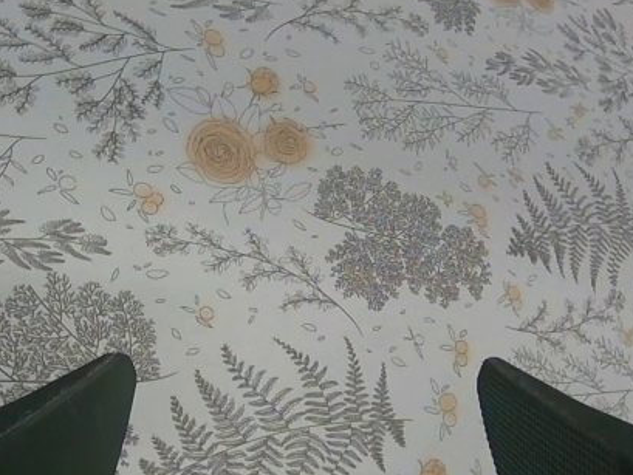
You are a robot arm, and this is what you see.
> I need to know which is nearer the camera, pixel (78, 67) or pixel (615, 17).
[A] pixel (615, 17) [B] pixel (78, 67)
B
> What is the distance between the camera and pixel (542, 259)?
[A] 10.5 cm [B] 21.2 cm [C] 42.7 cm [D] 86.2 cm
C
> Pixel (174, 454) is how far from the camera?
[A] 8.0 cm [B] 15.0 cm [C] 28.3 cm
C
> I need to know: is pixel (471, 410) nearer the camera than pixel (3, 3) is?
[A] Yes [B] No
B
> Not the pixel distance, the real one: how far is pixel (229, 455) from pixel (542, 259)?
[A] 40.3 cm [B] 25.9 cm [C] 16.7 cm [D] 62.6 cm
B
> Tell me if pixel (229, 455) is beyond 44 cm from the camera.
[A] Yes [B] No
B
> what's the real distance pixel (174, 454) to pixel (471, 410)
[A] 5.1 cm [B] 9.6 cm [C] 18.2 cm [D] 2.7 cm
C
